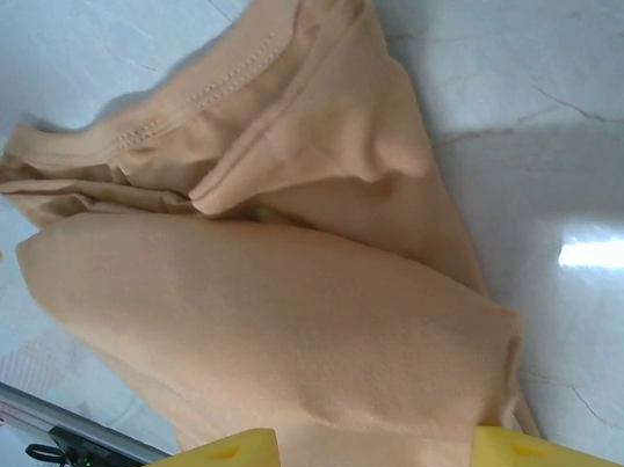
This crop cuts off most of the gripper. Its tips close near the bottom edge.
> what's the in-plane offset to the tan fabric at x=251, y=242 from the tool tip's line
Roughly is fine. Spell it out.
left by thirty-six millimetres, up by twenty-three millimetres
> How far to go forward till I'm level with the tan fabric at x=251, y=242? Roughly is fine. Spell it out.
fifty-seven millimetres
